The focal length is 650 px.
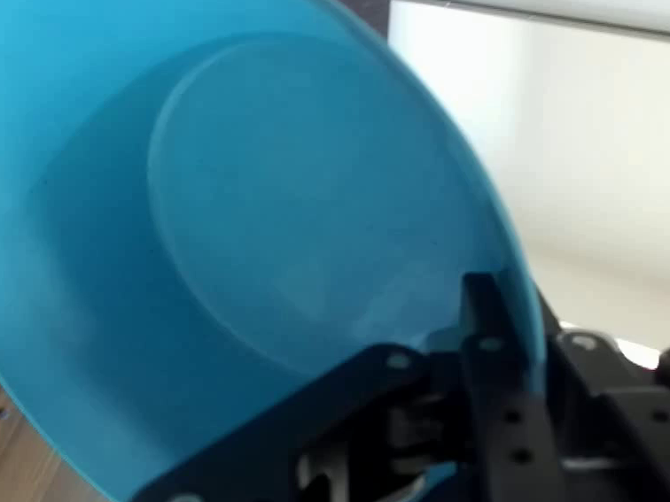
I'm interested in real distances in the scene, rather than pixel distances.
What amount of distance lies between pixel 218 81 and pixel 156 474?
0.13 m

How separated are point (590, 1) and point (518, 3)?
148mm

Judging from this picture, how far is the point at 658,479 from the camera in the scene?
8.2 centimetres

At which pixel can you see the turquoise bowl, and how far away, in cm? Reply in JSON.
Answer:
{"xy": [250, 181], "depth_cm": 21.2}

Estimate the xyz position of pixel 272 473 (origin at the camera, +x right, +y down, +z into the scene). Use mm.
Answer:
(-9, 31, 92)

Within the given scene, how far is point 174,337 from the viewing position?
23.5 centimetres

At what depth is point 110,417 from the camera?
0.22 meters

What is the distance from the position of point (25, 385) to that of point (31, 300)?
2.7 cm

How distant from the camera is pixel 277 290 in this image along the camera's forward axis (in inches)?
8.98

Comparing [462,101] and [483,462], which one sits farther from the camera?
[462,101]

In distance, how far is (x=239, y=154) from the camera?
0.21m

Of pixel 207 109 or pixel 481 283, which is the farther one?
pixel 207 109

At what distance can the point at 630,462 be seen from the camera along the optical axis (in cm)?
8.9

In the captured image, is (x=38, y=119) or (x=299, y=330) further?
(x=299, y=330)

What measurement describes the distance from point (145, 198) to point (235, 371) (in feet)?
0.23

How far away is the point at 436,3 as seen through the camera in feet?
4.69

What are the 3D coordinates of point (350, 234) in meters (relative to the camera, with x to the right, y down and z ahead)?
(0.005, -0.005, 0.205)

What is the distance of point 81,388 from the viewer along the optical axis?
220 millimetres
